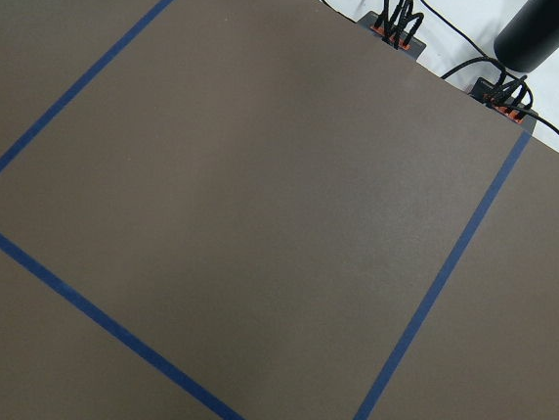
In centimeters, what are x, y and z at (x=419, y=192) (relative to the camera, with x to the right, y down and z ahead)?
(13.9, -1.7, 44.7)

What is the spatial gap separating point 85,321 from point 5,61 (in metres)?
0.27

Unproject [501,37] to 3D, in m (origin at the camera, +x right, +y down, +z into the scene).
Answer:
(0.305, -0.236, 0.612)

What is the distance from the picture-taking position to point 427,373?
399mm

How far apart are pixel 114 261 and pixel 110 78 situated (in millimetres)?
185

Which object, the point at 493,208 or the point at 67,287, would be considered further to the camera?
the point at 493,208

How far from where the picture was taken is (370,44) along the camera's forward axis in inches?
19.30

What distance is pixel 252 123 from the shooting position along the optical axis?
450 mm

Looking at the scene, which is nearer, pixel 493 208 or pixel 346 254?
pixel 346 254

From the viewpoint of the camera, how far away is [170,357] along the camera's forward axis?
0.38 m

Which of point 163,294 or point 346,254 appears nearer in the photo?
point 163,294

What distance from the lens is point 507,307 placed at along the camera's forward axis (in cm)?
42.2

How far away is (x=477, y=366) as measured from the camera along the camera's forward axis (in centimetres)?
40.5

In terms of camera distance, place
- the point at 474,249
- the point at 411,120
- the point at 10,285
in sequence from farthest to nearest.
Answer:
the point at 411,120
the point at 474,249
the point at 10,285

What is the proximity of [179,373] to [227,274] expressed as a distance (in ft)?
0.30

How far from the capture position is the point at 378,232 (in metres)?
0.43

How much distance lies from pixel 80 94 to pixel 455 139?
0.38 metres

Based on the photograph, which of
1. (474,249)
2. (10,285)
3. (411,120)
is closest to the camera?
(10,285)

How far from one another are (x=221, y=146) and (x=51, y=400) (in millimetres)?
261

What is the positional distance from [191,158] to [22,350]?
8.51 inches

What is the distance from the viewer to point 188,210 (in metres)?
0.42

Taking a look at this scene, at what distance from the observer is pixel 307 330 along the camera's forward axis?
399 mm

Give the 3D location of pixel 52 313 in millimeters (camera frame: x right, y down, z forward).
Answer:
(-192, 88, 383)
